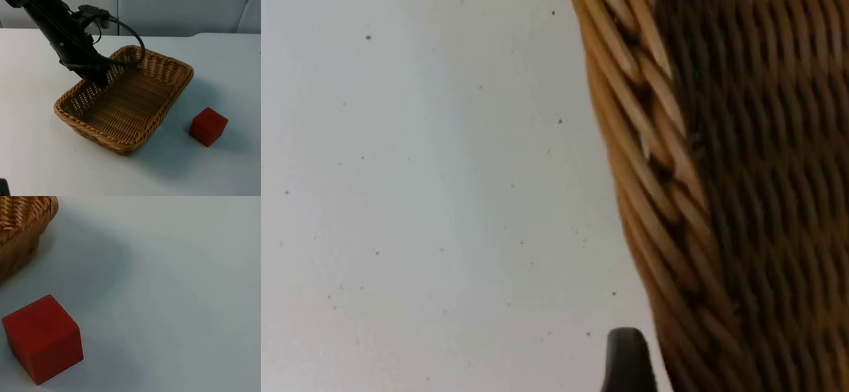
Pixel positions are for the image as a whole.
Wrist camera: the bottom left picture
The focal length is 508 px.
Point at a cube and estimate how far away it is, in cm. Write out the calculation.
Pixel: (43, 339)
Endpoints: (27, 304), (62, 371)
Span in pixels = sqrt((62 - 27)^2 + (371 - 304)^2) = 76 px
True span ≈ 6.7 cm
Depth = focal length * true span / span in pixels = 508 * 6.7 / 76 = 44.8 cm
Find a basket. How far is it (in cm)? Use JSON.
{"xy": [43, 197], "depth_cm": 52.4}
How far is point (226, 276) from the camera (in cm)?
53.4
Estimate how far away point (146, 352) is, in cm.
47.1
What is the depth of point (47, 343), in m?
0.420
